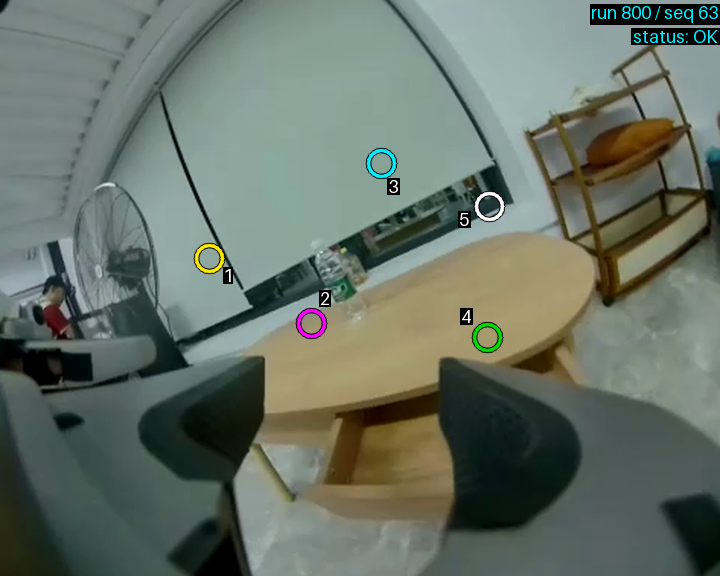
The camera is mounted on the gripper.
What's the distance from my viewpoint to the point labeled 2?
Looks like 781 millimeters.
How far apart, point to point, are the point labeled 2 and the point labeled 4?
I'd say 583 millimeters.
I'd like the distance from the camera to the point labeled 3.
About 1093 millimeters from the camera.
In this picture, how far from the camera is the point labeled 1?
Close to 1552 millimeters.
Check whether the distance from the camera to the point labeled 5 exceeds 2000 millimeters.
No.
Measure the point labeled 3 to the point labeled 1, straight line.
Estimated: 1422 millimeters.
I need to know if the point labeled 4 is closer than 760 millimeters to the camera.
Yes.
